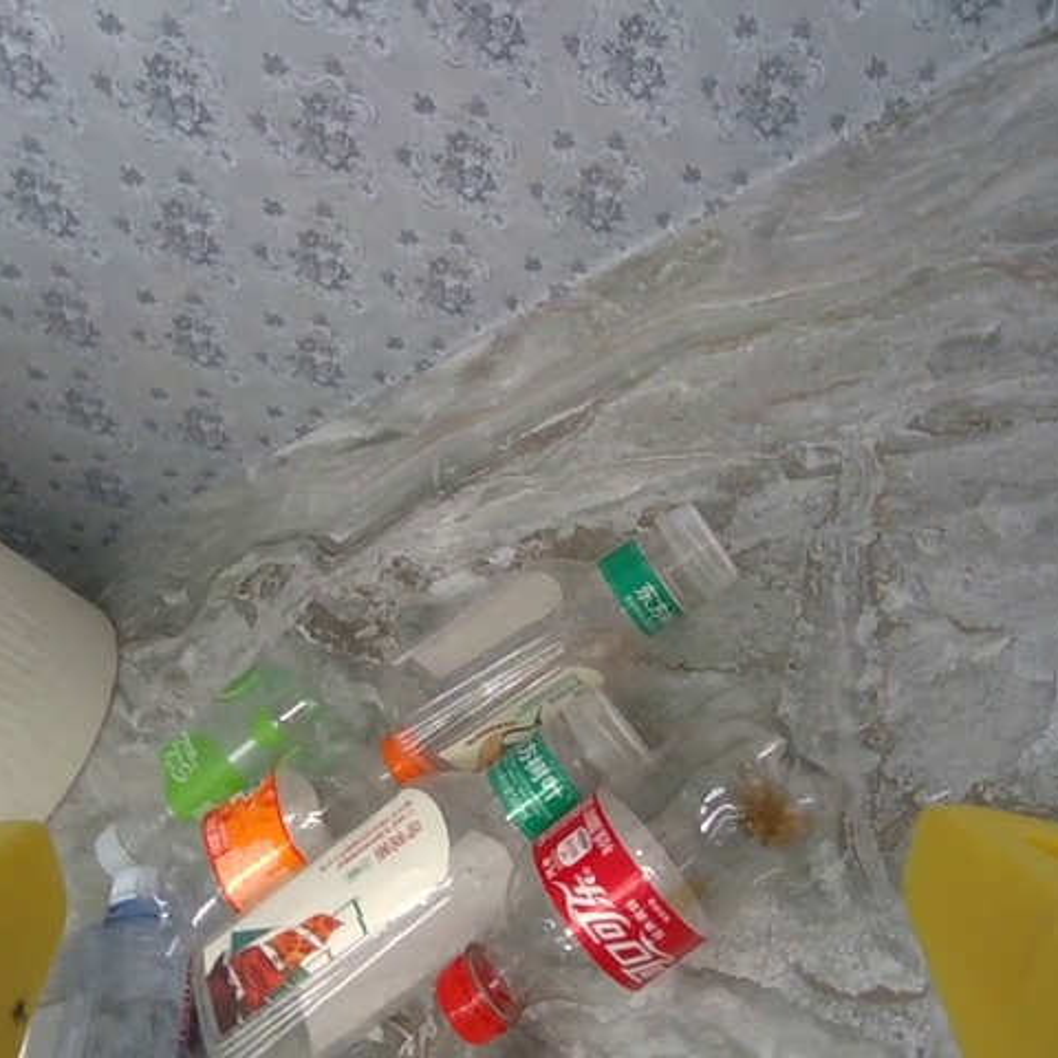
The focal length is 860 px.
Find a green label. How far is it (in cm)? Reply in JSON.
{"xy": [627, 567], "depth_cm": 36.1}
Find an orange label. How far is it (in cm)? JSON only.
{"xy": [254, 854], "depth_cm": 39.0}
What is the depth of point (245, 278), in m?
0.58
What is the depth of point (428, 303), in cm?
60.5
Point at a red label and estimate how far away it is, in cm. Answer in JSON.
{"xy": [631, 931], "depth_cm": 27.9}
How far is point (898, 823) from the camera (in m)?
0.30
